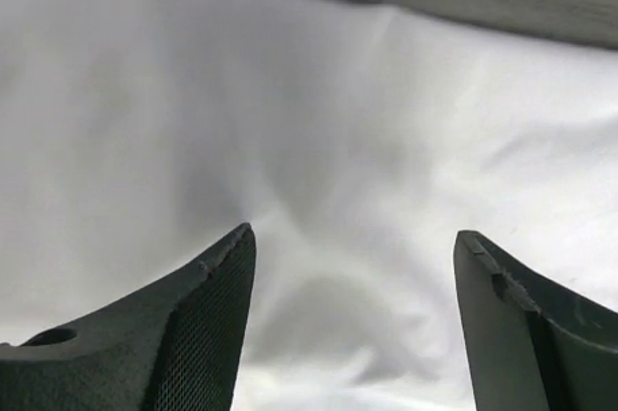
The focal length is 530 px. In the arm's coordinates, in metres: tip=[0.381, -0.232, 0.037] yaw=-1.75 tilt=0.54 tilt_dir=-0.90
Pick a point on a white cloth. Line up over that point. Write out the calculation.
White cloth: at (133, 110)
Going straight down, the gripper lands at: (334, 203)
Gap right in the picture ≈ -0.052 m
Gap up in the picture ≈ 0.037 m
Picture right, in the arm's axes = (cos(yaw), sin(yaw)) = (cos(-1.75), sin(-1.75)) = (-0.178, -0.984)
Picture up, in the arm's axes = (-sin(yaw), cos(yaw)) = (0.984, -0.178)
Move = gap right × picture right + gap up × picture up = -0.052 × (-0.178, -0.984) + 0.037 × (0.984, -0.178) = (0.046, 0.045) m
Goal = tip + move = (0.381, -0.232) + (0.046, 0.045) = (0.427, -0.187) m
Length of the move = √(0.046² + 0.045²) = 0.064 m
Lined up to begin with (within 0.02 m)? 0.064 ≥ 0.02, so no
